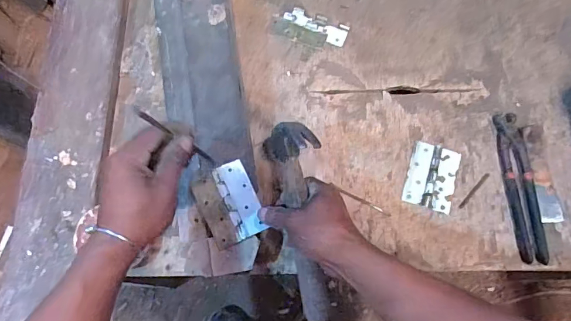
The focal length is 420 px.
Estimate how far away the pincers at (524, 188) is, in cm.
62.0
